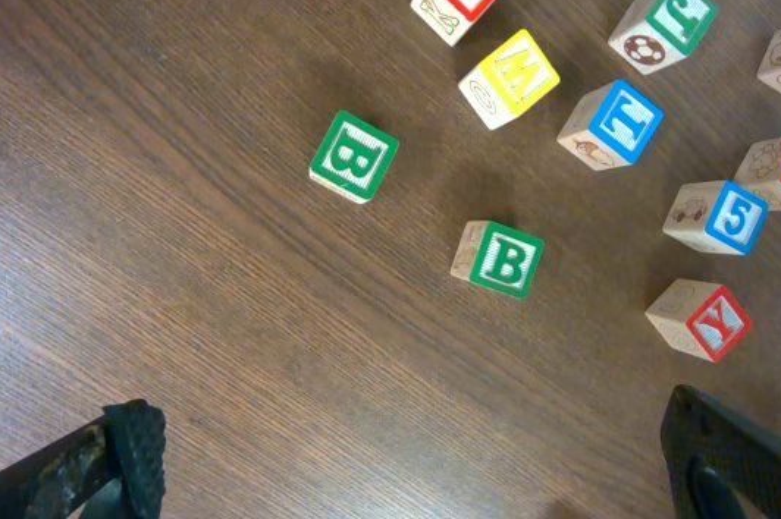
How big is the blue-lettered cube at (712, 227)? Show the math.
Actual size ≈ 3.9 cm
Opposite edges: (701, 252), (733, 184)
Apparent size = √((733 - 701)² + (252 - 184)²) = 75 px
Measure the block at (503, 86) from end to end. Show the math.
Actual size ≈ 4.0 cm
Opposite edges: (475, 109), (544, 54)
Apparent size = √((544 - 475)² + (109 - 54)²) = 88 px
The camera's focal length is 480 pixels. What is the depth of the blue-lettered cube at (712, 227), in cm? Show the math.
Distance from the camera = focal length × actual size / apparent size = 480 × 3.9 / 75 = 25.0 cm
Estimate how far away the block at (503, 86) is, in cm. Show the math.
Distance from the camera = focal length × actual size / apparent size = 480 × 4.0 / 88 = 21.8 cm
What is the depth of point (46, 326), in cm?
21.6
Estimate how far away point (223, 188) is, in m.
0.226
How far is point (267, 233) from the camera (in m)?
0.231
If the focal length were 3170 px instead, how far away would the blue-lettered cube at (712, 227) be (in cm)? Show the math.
Distance from the camera = focal length × actual size / apparent size = 3170 × 3.9 / 75 = 164.8 cm
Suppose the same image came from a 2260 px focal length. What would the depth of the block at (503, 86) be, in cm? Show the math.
Distance from the camera = focal length × actual size / apparent size = 2260 × 4.0 / 88 = 102.7 cm
